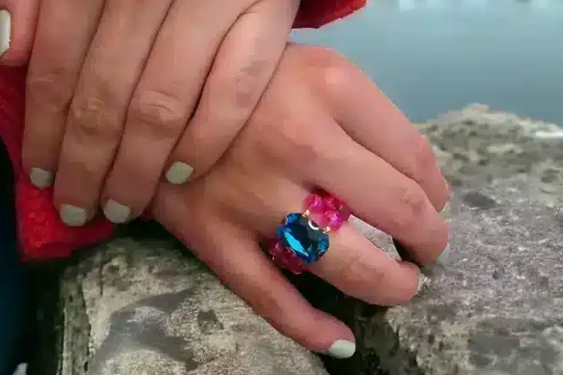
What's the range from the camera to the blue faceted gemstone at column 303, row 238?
31.4 centimeters

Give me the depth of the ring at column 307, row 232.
31.4 centimeters

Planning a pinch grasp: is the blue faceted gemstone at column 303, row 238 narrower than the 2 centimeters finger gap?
yes

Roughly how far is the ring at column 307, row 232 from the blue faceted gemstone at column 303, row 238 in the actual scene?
0.2 centimeters

